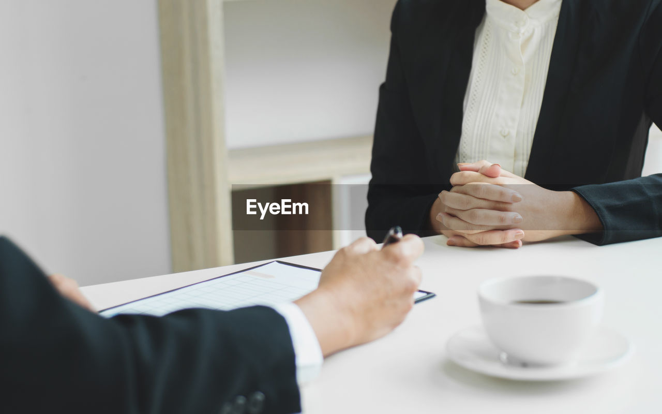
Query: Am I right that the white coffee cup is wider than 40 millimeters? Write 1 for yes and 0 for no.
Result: 1
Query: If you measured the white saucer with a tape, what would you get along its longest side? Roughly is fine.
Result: 151 millimeters.
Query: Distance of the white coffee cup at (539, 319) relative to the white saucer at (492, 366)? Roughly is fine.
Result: 63 millimeters.
